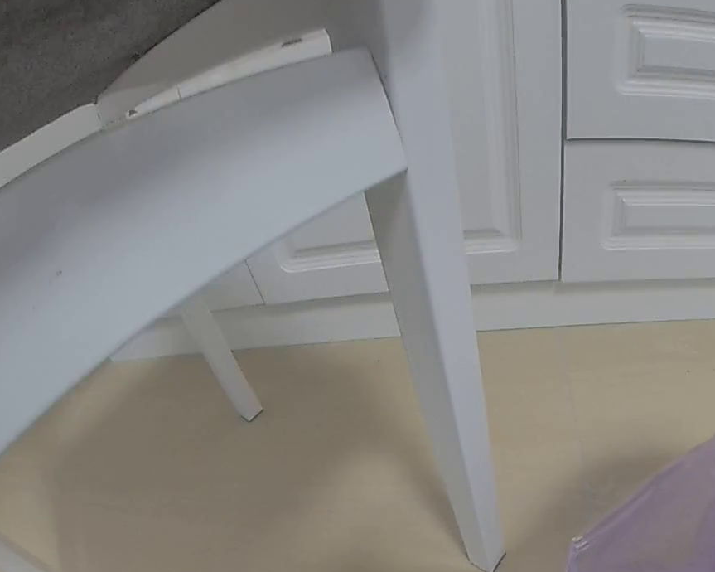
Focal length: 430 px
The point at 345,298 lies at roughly 60 cm from the camera.
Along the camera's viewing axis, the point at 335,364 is 62 cm out.
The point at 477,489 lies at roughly 24 cm from the camera.
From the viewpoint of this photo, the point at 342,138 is 12 cm away.
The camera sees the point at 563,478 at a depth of 36 cm.
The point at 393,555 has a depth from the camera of 35 cm.
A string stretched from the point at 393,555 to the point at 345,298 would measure 34 cm.
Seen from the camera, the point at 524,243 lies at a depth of 49 cm.
